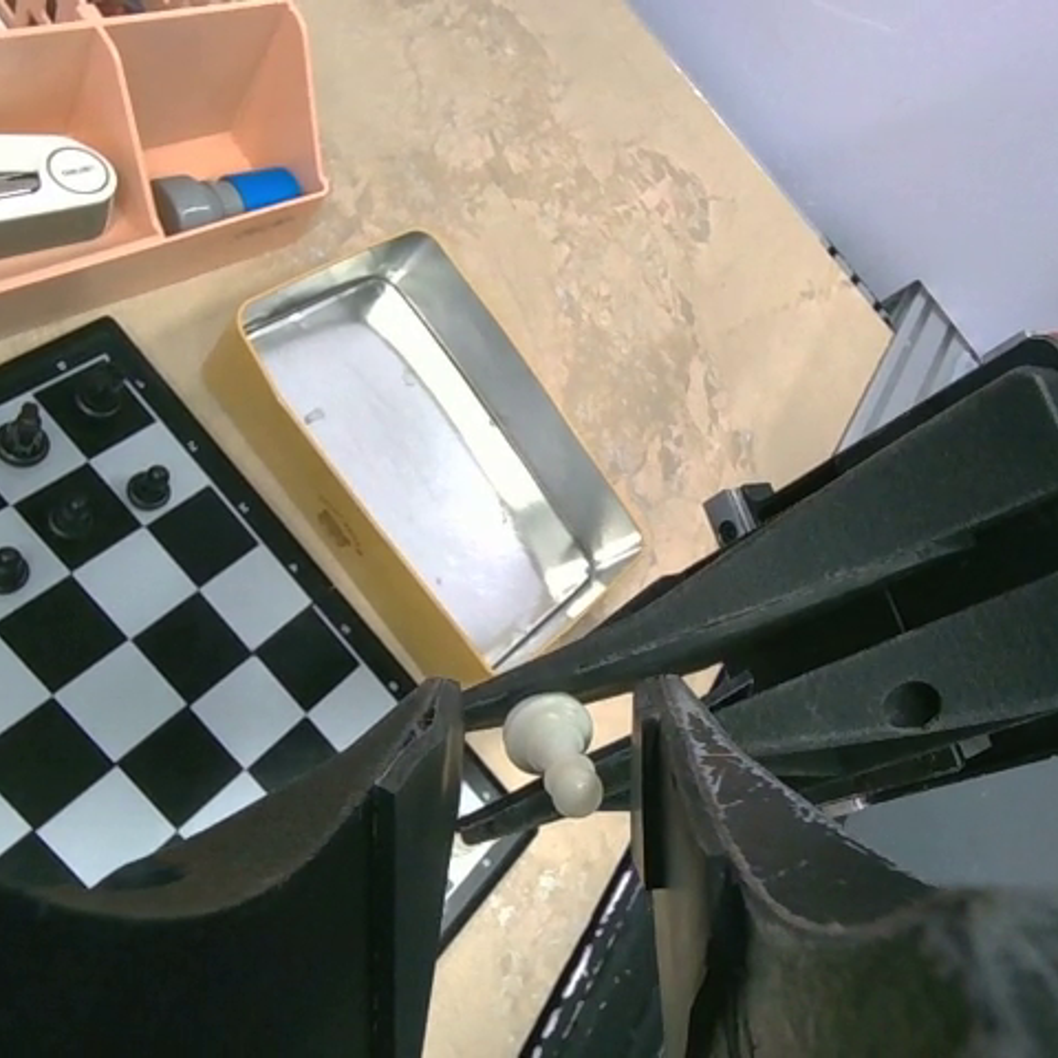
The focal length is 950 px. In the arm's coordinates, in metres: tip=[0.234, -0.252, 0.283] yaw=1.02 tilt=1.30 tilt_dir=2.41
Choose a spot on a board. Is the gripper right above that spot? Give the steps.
Board: at (111, 699)
Going straight down, the gripper lands at: (501, 721)
Gap right in the image ~ -0.038 m
Gap up in the image ~ 0.046 m
Image right, in the arm's axes = (cos(yaw), sin(yaw)) = (cos(1.02), sin(1.02)) = (0.523, 0.852)
Image up, in the arm's axes = (-sin(yaw), cos(yaw)) = (-0.852, 0.523)
Move = gap right * image right + gap up * image up = -0.038 * (0.523, 0.852) + 0.046 * (-0.852, 0.523) = (-0.059, -0.008) m
New position = tip + move = (0.234, -0.252) + (-0.059, -0.008) = (0.175, -0.260) m
Length of the move = sqrt((-0.059)**2 + (-0.008)**2) = 0.060 m
Lined up (within 0.02 m)? 0.060 >= 0.02, so no
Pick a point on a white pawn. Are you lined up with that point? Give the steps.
White pawn: at (545, 726)
Going straight down, the gripper lands at: (501, 721)
Gap right in the image ~ 0.006 m
Gap up in the image ~ -0.001 m
Image right, in the arm's axes = (cos(yaw), sin(yaw)) = (cos(1.02), sin(1.02)) = (0.523, 0.852)
Image up, in the arm's axes = (-sin(yaw), cos(yaw)) = (-0.852, 0.523)
Move = gap right * image right + gap up * image up = 0.006 * (0.523, 0.852) + (-0.001) * (-0.852, 0.523) = (0.004, 0.005) m
New position = tip + move = (0.234, -0.252) + (0.004, 0.005) = (0.238, -0.247) m
Length of the move = sqrt(0.004**2 + 0.005**2) = 0.006 m
Lined up (within 0.02 m)? 0.006 < 0.02, so yes
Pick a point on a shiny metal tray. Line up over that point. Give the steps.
Shiny metal tray: at (404, 380)
Going straight down, the gripper lands at: (501, 721)
Gap right in the image ~ 0.062 m, ignoring height (the point only appears left of the landing spot because of the viewpoint)
Gap up in the image ~ 0.221 m
Image right, in the arm's axes = (cos(yaw), sin(yaw)) = (cos(1.02), sin(1.02)) = (0.523, 0.852)
Image up, in the arm's axes = (-sin(yaw), cos(yaw)) = (-0.852, 0.523)
Move = gap right * image right + gap up * image up = 0.062 * (0.523, 0.852) + 0.221 * (-0.852, 0.523) = (-0.156, 0.168) m
New position = tip + move = (0.234, -0.252) + (-0.156, 0.168) = (0.078, -0.084) m
Length of the move = sqrt((-0.156)**2 + 0.168**2) = 0.229 m
Lined up before moving (within 0.02 m)? 0.229 >= 0.02, so no
